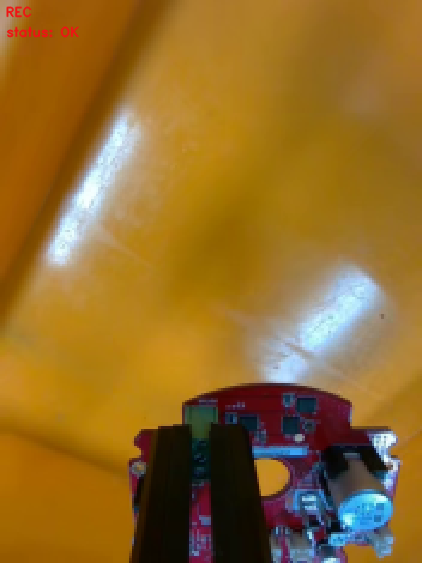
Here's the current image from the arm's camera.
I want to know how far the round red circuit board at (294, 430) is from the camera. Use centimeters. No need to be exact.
12 cm
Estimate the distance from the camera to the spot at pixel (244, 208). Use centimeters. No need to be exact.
15 cm
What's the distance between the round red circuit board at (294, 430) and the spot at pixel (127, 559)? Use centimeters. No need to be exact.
16 cm
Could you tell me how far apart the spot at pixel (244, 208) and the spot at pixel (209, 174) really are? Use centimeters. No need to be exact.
2 cm
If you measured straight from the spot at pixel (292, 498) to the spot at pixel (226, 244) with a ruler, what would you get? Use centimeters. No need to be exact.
10 cm
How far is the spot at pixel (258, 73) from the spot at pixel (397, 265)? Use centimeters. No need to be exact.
11 cm
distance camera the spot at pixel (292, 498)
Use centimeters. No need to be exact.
12 cm
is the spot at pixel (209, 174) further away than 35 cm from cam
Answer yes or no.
No
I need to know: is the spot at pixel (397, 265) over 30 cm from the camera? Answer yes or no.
No
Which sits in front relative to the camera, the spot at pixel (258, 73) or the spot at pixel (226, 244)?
The spot at pixel (258, 73)
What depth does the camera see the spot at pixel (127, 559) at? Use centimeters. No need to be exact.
20 cm
